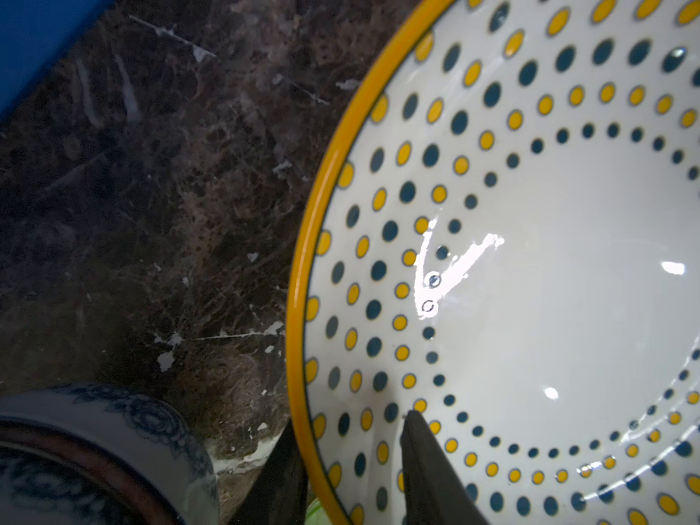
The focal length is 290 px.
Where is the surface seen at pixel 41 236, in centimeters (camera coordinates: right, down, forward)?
(-13.8, -1.1, 13.5)

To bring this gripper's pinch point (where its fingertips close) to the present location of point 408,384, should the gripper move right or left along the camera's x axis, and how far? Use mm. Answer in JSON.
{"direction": "right", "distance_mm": 20}

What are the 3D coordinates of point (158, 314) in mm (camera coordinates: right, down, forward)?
(-91, 23, 142)

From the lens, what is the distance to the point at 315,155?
0.415ft

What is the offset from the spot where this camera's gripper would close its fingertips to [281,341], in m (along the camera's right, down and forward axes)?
(-0.035, -0.015, 0.050)

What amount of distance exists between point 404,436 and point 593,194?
98 mm

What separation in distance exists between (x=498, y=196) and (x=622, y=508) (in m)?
0.130

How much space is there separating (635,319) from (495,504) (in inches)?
3.40

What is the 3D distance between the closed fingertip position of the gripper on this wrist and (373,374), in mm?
18

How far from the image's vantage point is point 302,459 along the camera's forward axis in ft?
0.256

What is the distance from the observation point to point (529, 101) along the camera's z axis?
8.7cm

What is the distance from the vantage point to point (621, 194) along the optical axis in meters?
0.100

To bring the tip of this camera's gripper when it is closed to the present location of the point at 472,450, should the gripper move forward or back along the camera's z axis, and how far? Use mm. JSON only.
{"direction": "forward", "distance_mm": 19}

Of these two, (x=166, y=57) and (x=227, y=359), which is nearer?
(x=166, y=57)

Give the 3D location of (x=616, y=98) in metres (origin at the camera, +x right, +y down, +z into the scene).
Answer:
(0.084, -0.048, 0.090)

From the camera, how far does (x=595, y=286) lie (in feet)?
0.354

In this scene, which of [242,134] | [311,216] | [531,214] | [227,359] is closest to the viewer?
[311,216]

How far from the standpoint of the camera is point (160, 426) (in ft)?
0.365

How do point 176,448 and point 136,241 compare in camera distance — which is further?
point 136,241

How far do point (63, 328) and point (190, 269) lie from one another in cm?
7.0

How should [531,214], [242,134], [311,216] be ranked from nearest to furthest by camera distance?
[311,216] < [531,214] < [242,134]

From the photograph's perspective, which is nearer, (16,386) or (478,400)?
(478,400)

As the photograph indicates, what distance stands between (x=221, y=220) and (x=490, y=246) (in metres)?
0.111

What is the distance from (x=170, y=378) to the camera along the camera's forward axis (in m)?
0.149

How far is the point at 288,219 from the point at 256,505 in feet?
0.317

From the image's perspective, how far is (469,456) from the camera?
0.371 ft

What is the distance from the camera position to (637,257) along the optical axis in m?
0.106
